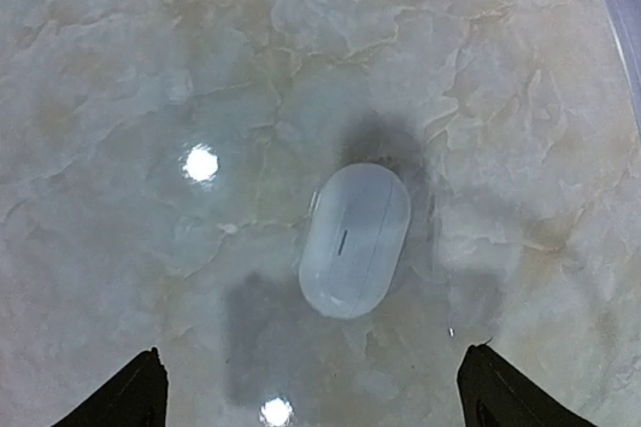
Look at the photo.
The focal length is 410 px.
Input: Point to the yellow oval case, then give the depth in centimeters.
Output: No yellow oval case in view.
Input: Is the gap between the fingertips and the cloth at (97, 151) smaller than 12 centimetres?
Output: Not in the image.
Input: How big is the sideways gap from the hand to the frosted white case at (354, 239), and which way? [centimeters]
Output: Right by 1.8 centimetres.
